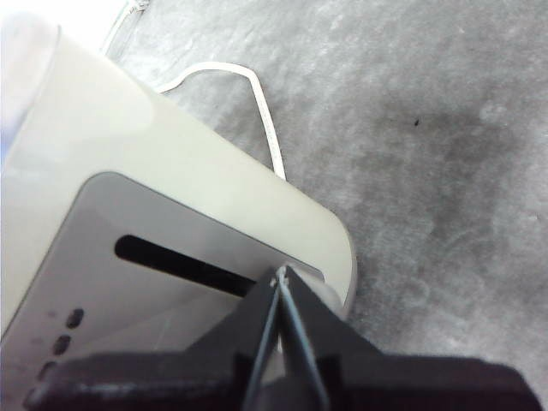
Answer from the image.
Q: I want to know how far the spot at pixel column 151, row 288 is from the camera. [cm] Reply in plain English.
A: The spot at pixel column 151, row 288 lies at roughly 11.2 centimetres from the camera.
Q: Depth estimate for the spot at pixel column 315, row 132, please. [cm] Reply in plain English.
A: In this image, the depth of the spot at pixel column 315, row 132 is roughly 28.2 centimetres.
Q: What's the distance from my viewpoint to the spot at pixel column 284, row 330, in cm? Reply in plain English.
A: From the lens, the spot at pixel column 284, row 330 is about 11.4 centimetres away.
